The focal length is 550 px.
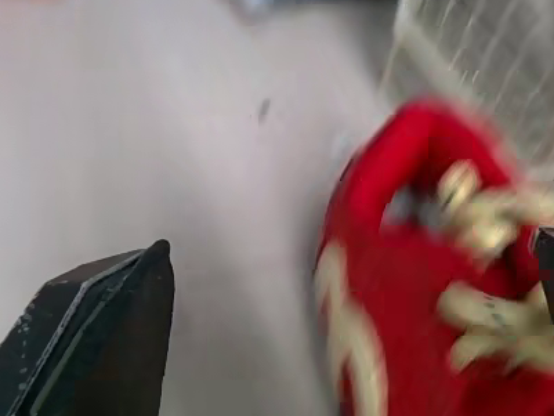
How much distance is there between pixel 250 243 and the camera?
204 millimetres

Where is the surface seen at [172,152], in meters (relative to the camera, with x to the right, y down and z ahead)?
(-0.044, -0.024, 0.237)

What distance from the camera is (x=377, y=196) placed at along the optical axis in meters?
0.170

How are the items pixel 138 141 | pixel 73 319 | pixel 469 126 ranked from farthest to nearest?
pixel 138 141 → pixel 469 126 → pixel 73 319

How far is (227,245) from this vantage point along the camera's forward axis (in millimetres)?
203

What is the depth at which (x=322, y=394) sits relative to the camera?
0.163 metres

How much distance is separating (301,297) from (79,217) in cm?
9.1

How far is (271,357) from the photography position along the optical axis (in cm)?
17.1

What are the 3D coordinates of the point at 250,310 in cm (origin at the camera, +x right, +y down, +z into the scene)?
(-0.8, 3.4, 18.3)

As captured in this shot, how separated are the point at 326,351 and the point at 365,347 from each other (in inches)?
1.16

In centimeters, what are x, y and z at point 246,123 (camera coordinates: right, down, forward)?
(-1.3, -3.9, 25.1)

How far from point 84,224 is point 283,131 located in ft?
0.311

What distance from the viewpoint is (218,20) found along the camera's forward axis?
0.300 metres

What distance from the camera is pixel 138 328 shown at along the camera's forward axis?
80mm

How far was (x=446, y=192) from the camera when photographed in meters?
0.162

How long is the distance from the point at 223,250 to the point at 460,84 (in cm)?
11.0

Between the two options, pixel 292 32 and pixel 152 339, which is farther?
pixel 292 32

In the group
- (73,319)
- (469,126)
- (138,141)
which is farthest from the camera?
(138,141)

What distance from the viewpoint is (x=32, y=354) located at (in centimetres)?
6.3

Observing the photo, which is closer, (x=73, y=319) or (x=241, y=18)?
(x=73, y=319)

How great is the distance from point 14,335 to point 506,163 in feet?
0.467

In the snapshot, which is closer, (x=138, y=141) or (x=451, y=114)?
(x=451, y=114)
